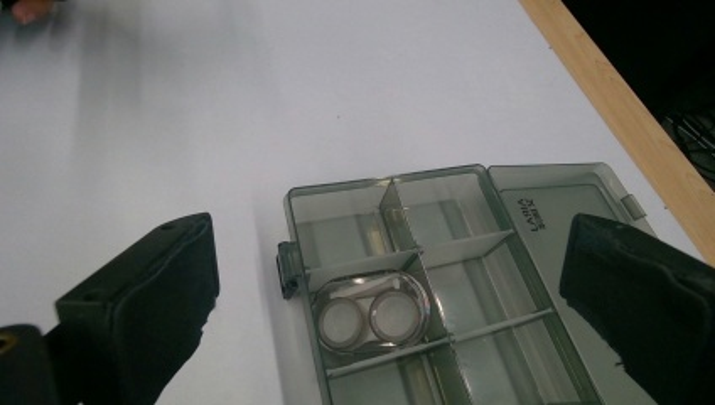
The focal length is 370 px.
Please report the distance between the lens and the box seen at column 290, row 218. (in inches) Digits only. 7.8
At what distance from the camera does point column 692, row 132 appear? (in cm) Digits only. 133.0
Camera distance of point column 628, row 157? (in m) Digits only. 0.330
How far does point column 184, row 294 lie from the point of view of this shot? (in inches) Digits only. 2.9
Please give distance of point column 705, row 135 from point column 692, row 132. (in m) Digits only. 0.039
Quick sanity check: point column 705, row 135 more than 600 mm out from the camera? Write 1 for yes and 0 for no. 1
